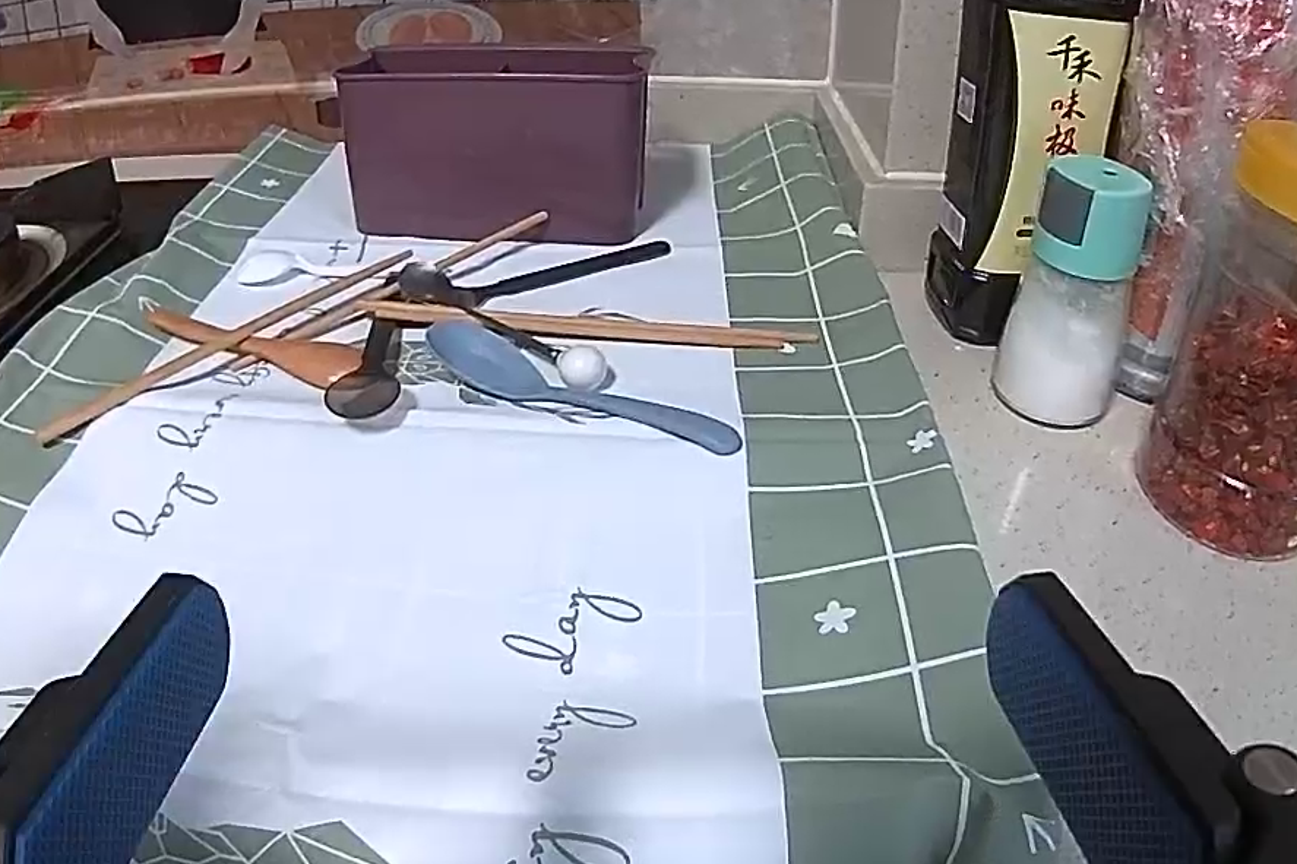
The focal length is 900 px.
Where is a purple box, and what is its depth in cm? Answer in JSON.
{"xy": [462, 138], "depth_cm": 52.0}
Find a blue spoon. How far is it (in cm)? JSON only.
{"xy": [470, 348], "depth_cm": 41.9}
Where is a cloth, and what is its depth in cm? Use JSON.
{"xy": [609, 804], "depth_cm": 20.7}
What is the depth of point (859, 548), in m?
0.31
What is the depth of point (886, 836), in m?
0.20
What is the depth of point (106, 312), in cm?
44.4
